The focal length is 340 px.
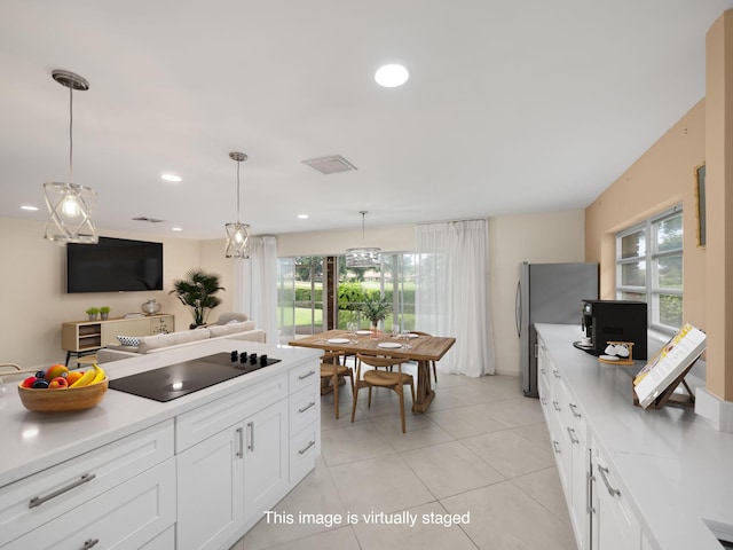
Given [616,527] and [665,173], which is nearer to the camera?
[616,527]

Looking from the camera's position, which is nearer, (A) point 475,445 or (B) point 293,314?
(A) point 475,445

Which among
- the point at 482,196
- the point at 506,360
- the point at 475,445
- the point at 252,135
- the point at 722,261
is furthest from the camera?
the point at 506,360

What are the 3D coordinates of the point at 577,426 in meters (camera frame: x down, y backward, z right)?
(0.77, -1.70, 1.07)

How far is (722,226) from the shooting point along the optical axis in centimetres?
122

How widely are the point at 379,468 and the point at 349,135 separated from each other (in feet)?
7.98

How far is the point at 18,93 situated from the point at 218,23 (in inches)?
50.5

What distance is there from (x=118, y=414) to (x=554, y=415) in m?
2.72

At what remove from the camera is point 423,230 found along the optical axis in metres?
5.51

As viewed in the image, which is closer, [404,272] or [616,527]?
[616,527]

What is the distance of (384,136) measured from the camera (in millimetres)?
2221

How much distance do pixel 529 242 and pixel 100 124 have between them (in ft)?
16.2

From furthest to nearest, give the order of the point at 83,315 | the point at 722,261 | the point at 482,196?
1. the point at 83,315
2. the point at 482,196
3. the point at 722,261

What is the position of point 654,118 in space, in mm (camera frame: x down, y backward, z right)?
(-932, -1998, 1717)

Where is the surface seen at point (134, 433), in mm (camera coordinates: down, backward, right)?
(612, -1293, -894)

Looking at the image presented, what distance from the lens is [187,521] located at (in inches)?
59.1

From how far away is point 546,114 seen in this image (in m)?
1.92

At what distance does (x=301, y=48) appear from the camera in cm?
137

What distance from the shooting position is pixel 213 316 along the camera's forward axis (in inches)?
300

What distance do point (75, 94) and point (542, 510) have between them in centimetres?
352

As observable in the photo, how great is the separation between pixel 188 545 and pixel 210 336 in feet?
9.86

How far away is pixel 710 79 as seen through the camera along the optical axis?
131 cm

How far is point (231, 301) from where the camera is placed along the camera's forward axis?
7.41 m
